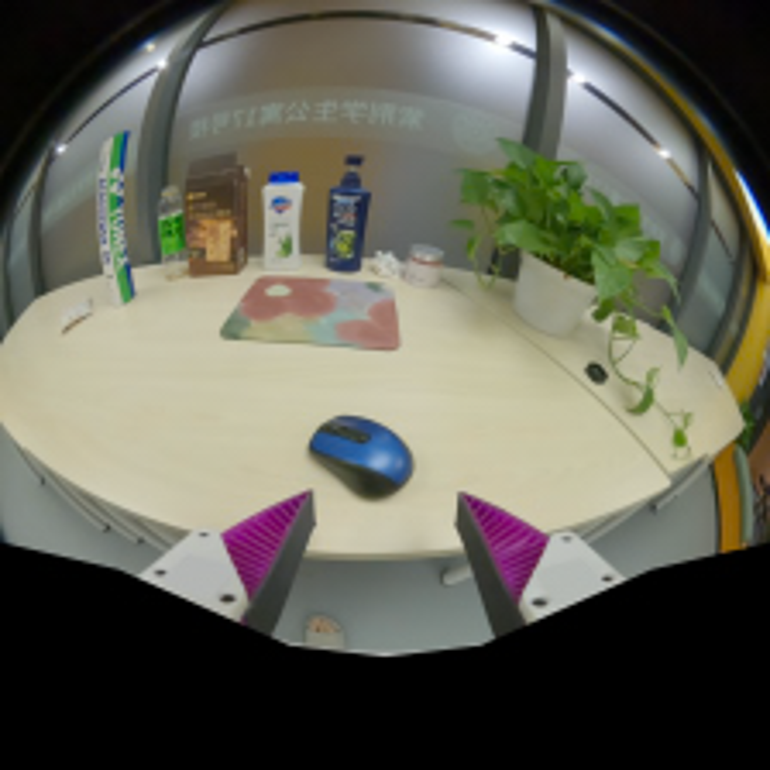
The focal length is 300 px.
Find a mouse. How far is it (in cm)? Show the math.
Location: (366, 455)
Edges: (341, 480), (386, 428)
Span in pixels = √((386 − 341)² + (480 − 428)²) = 69 px
Physical span ≈ 5.7 cm
Depth = focal length × physical span / span in pixels = 300 × 5.7 / 69 = 24.8 cm
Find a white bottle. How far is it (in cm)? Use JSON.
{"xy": [283, 197], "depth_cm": 44.3}
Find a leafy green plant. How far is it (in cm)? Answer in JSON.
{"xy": [534, 204], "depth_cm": 38.9}
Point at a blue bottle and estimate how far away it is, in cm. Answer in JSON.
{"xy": [348, 204], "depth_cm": 46.6}
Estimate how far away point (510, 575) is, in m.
0.08
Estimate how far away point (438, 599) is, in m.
0.77
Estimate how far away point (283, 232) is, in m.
0.49
